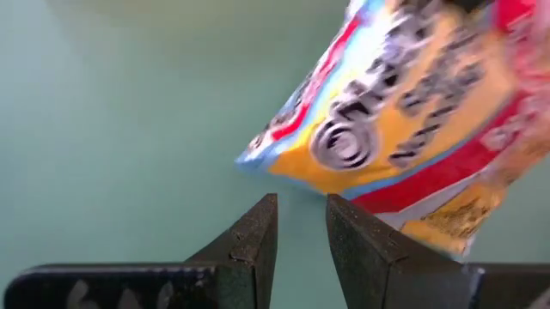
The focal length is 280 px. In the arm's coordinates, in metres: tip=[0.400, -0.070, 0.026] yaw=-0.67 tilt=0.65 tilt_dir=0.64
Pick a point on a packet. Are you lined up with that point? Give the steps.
Packet: at (407, 130)
Where the gripper would land if lowered straight down: (286, 211)
Offset right in the image ≈ 0.031 m
Offset up in the image ≈ 0.023 m
Image right, in the arm's axes = (cos(yaw), sin(yaw)) = (cos(-0.67), sin(-0.67)) = (0.784, -0.621)
Image up, in the arm's axes = (-sin(yaw), cos(yaw)) = (0.621, 0.784)
Move = offset right × image right + offset up × image up = 0.031 × (0.784, -0.621) + 0.023 × (0.621, 0.784) = (0.039, -0.001) m
Target = tip + move = (0.400, -0.070) + (0.039, -0.001) = (0.439, -0.071) m
Distance to move = √(0.039² + (-0.001)²) = 0.039 m
Lined up (within 0.02 m)? 0.039 ≥ 0.02, so no
